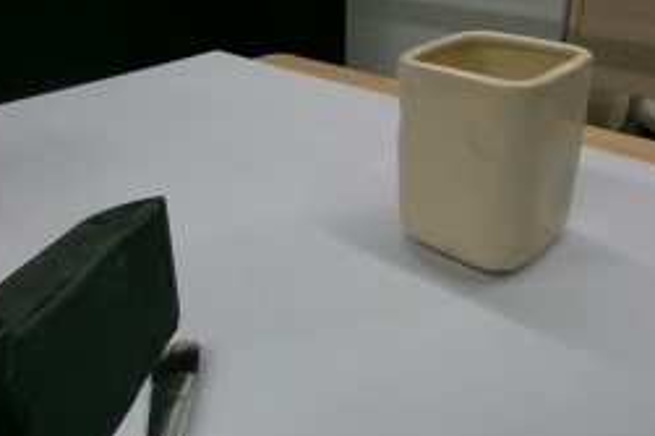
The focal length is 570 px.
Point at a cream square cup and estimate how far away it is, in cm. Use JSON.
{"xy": [494, 84], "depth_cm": 24.9}
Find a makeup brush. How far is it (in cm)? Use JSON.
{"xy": [176, 372], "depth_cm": 23.3}
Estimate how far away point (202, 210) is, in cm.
36.5
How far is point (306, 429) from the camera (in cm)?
21.6
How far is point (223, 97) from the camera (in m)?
0.566
